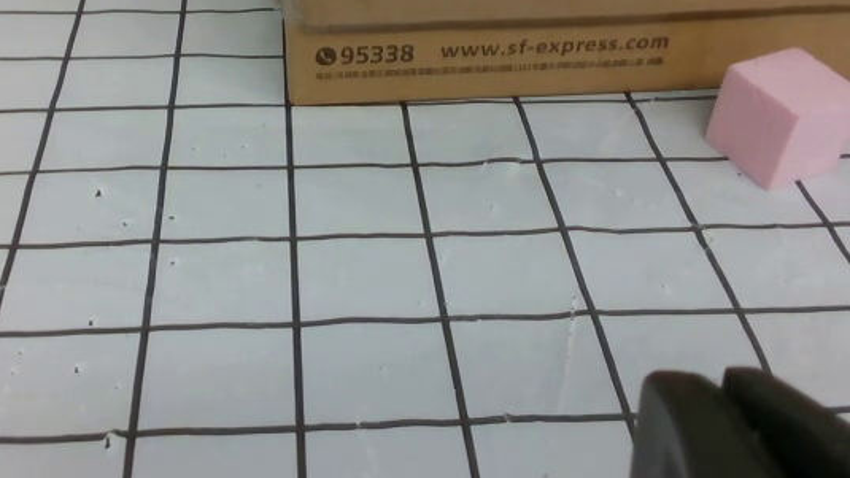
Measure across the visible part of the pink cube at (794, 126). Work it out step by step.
True span ≈ 5.0 cm
Opposite edges: (725, 80), (839, 156)
Span in pixels = √((839 - 725)² + (156 - 80)²) = 137 px
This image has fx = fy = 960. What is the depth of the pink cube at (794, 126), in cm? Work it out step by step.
Depth = focal length · true span / span in pixels = 960 · 5.0 / 137 = 35.0 cm
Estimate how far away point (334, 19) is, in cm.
36.6
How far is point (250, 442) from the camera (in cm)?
27.4
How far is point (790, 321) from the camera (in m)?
0.313
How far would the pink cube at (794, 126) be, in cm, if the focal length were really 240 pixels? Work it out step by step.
Depth = focal length · true span / span in pixels = 240 · 5.0 / 137 = 8.8 cm
